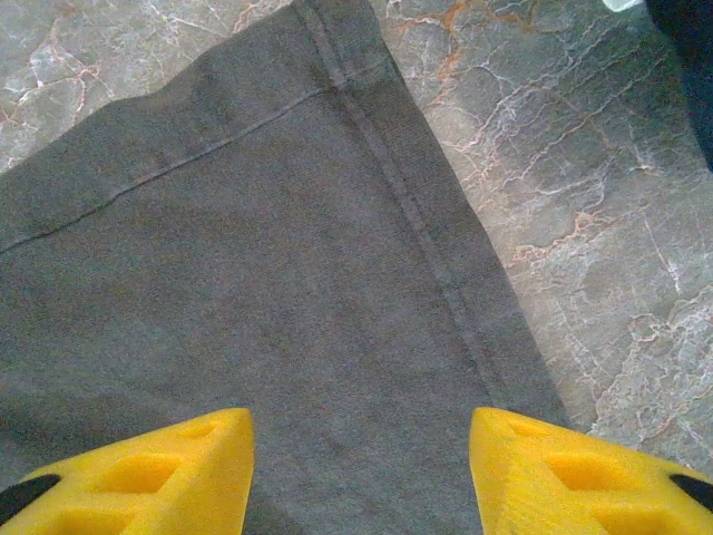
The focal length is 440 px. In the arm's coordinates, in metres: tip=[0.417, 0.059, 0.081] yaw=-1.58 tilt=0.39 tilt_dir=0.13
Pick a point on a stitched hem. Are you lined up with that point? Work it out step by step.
Stitched hem: pixel (419, 222)
Where the gripper would land: (371, 350)
Gap right in the image ≈ 0.017 m
Gap up in the image ≈ 0.046 m
Image right, in the arm's axes = (cos(yaw), sin(yaw)) = (cos(-1.58), sin(-1.58)) = (-0.009, -1.000)
Image up, in the arm's axes = (-sin(yaw), cos(yaw)) = (1.000, -0.009)
Move = gap right × image right + gap up × image up = 0.017 × (-0.009, -1.000) + 0.046 × (1.000, -0.009) = (0.046, -0.017) m
Target = tip + move = (0.417, 0.059) + (0.046, -0.017) = (0.463, 0.042) m
Length of the move = √(0.046² + (-0.017)²) = 0.049 m
Lined up (within 0.02 m)? 0.049 ≥ 0.02, so no
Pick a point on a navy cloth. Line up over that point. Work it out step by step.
Navy cloth: pixel (684, 45)
Where the gripper would land: (371, 350)
Gap right in the image ≈ 0.065 m
Gap up in the image ≈ 0.081 m
Image right, in the arm's axes = (cos(yaw), sin(yaw)) = (cos(-1.58), sin(-1.58)) = (-0.009, -1.000)
Image up, in the arm's axes = (-sin(yaw), cos(yaw)) = (1.000, -0.009)
Move = gap right × image right + gap up × image up = 0.065 × (-0.009, -1.000) + 0.081 × (1.000, -0.009) = (0.080, -0.066) m
Target = tip + move = (0.417, 0.059) + (0.080, -0.066) = (0.497, -0.007) m
Length of the move = √(0.080² + (-0.066)²) = 0.104 m
Lined up before the move (within 0.02 m)? 0.104 ≥ 0.02, so no
